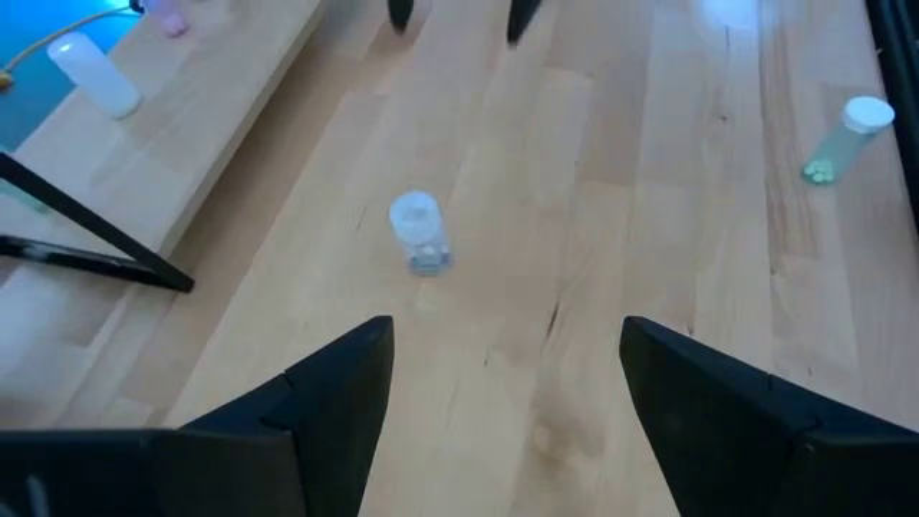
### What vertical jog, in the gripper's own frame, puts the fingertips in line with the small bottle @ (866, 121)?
1.6 in up

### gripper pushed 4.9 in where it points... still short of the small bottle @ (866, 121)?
Yep

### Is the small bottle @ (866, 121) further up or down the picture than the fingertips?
Up

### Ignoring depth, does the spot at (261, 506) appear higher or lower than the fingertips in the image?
Lower

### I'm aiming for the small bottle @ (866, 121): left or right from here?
right

